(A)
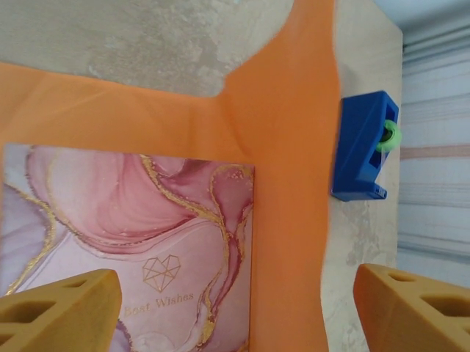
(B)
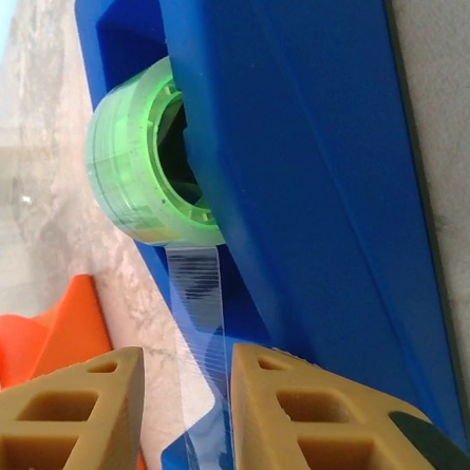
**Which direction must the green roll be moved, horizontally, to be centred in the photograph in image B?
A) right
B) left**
A) right

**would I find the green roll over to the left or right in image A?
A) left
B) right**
B) right

